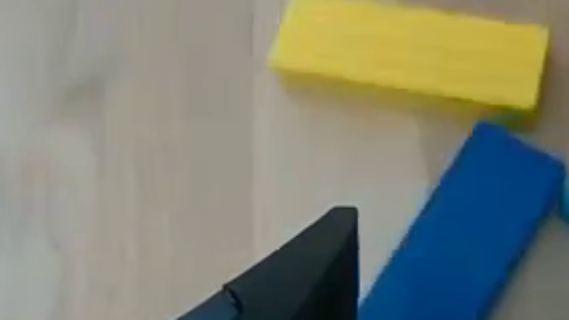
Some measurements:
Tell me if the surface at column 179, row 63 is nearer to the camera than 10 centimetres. no
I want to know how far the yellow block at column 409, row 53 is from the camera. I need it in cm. Maybe 16.6 centimetres.
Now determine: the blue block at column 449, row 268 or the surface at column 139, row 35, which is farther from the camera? The surface at column 139, row 35 is more distant.
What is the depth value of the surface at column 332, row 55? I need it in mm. Around 172 millimetres.
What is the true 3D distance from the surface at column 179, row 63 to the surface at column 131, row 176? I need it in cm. Around 3.6 centimetres, point to point.
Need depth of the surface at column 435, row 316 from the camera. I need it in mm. 143 millimetres from the camera.
